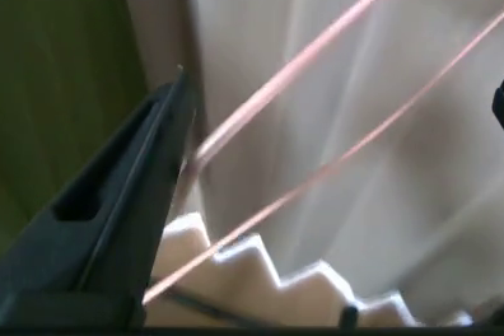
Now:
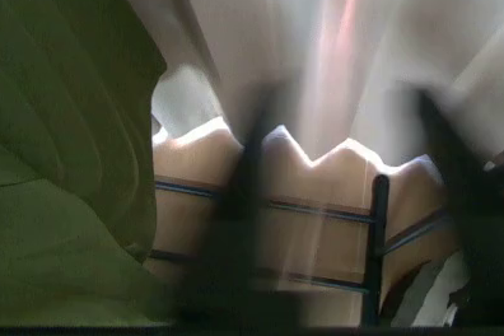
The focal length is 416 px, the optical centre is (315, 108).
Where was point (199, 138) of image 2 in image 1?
[172, 231]
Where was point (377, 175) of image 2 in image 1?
[345, 306]
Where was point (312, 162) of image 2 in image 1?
[281, 281]
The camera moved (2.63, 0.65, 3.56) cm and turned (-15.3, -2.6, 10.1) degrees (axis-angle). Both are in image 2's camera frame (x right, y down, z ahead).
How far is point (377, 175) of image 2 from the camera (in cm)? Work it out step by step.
Match in image 1: (345, 306)
Lens distortion: small
Without the rotation = (345, 306) rotated by (15.3, 2.6, -10.1) degrees = (383, 175)
Parallax in x = 383 - 377 = 6 px, too small to triangulate
Depth by eye ≈ 104.8 cm
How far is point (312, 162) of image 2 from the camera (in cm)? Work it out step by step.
Match in image 1: (281, 281)
Lens distortion: small
Without the rotation = (281, 281) rotated by (15.3, 2.6, -10.1) degrees = (321, 163)
Parallax in x = 321 - 312 = 9 px, too small to triangulate
Depth by eye ≈ 103.8 cm
